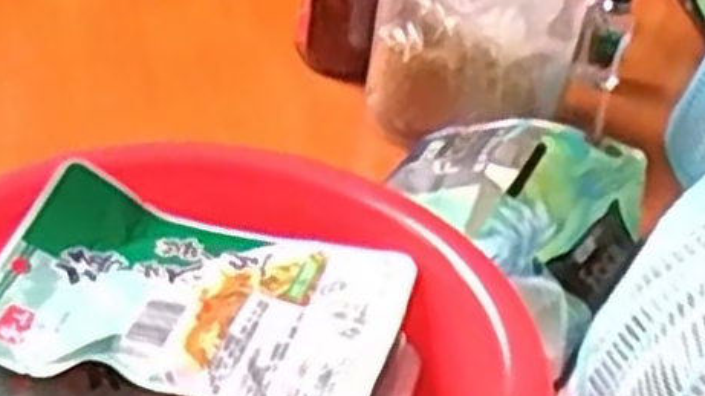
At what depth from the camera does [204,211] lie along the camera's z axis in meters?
0.474

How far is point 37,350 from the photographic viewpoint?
0.396 m

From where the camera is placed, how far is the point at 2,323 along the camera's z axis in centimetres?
40.6

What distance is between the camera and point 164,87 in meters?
0.752

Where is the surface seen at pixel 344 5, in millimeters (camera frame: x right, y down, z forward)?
(-5, -117, 702)

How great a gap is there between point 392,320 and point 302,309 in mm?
33

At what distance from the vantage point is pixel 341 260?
18.03 inches

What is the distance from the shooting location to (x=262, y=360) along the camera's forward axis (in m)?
0.400

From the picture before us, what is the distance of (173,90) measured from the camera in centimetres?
75.3

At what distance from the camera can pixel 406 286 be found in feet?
1.468

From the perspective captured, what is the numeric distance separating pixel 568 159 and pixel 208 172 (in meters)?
0.166

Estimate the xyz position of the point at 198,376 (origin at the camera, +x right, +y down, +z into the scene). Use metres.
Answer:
(-0.052, 0.060, 0.385)

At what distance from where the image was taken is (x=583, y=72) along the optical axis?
0.748 metres

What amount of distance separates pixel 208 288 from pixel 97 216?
0.066 meters

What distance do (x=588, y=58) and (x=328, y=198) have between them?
32.0 centimetres

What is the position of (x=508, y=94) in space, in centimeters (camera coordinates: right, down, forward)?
(8.0, -5.5, 61.8)

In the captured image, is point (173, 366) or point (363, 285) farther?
point (363, 285)

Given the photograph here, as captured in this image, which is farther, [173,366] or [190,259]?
[190,259]

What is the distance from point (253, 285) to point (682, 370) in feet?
0.497

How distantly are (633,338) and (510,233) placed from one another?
7.7 cm
